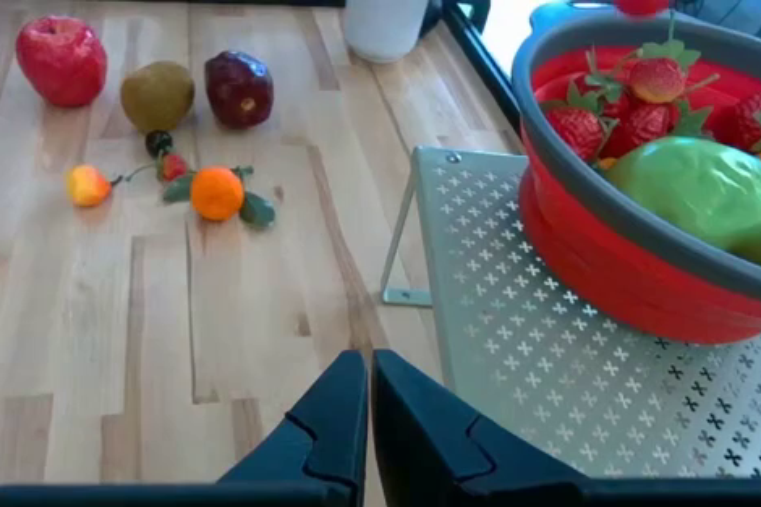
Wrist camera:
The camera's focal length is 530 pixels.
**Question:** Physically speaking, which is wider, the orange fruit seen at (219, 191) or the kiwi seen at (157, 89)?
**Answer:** kiwi

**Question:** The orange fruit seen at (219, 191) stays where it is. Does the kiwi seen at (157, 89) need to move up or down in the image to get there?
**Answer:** down

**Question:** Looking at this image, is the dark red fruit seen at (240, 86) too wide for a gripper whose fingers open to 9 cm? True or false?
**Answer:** false

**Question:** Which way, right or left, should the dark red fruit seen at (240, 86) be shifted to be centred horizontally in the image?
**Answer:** right

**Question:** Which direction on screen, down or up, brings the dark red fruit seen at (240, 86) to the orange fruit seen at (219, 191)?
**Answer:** down

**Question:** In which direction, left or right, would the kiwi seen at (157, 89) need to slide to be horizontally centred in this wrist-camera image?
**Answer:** right

